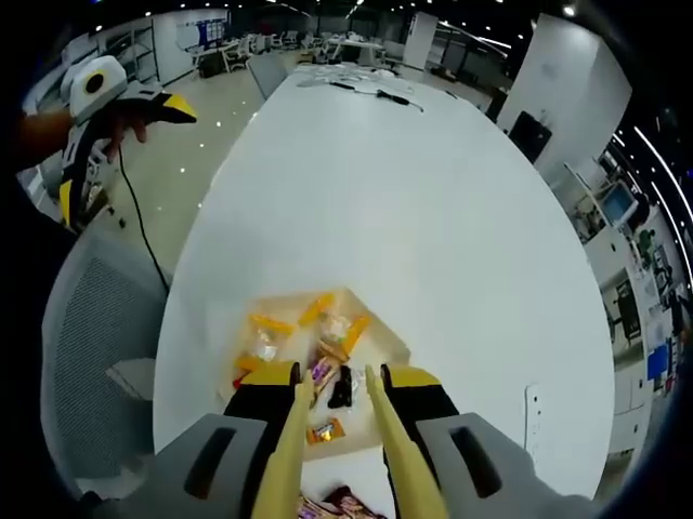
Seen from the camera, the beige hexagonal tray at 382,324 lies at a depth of 10.2 inches.
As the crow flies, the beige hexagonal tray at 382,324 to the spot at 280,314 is 4.8 inches.
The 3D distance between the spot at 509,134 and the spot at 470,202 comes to 90.0 inches.
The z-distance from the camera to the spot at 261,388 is 3.0 inches.
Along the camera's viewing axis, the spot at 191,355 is 9.2 inches out.
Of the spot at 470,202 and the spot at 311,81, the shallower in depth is the spot at 470,202.
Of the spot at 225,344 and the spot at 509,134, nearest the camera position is the spot at 225,344.
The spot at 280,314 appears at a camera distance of 10.6 inches.
